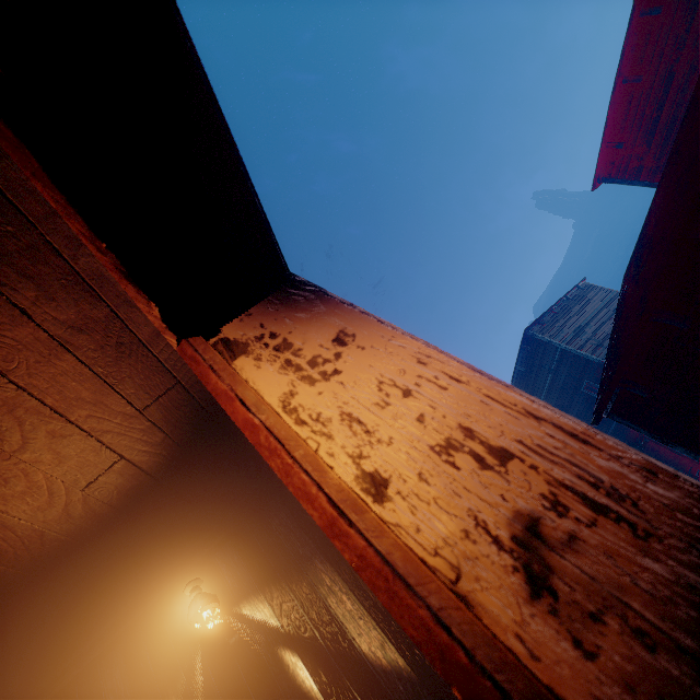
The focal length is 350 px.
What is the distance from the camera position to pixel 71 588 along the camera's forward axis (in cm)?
286

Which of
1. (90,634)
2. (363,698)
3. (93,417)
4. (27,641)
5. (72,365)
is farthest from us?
(90,634)

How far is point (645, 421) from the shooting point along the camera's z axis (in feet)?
23.2

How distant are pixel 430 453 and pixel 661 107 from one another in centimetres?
1518

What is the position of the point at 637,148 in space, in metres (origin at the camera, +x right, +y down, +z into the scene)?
(9.22, -6.48, 11.23)

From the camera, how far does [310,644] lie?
288cm

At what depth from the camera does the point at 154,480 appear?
9.68 feet

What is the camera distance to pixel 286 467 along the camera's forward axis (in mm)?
486

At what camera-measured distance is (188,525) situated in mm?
3430

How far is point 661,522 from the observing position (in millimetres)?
348

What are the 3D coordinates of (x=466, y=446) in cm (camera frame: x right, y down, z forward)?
(15, 12, 45)

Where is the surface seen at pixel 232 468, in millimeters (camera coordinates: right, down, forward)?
(-1174, 1185, 3496)

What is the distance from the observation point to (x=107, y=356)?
90.4 inches

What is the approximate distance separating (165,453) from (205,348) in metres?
2.68

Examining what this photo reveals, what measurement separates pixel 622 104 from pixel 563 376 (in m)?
14.7

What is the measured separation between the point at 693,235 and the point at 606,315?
21.2 metres

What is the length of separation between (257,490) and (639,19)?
14914 millimetres

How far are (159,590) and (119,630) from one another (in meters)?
0.40

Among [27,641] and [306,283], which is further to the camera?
[27,641]

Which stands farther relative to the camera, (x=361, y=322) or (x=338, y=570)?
(x=338, y=570)

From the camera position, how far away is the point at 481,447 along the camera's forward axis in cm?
44

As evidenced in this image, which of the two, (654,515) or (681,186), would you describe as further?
(681,186)

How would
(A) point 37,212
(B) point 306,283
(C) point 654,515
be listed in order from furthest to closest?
(A) point 37,212, (B) point 306,283, (C) point 654,515
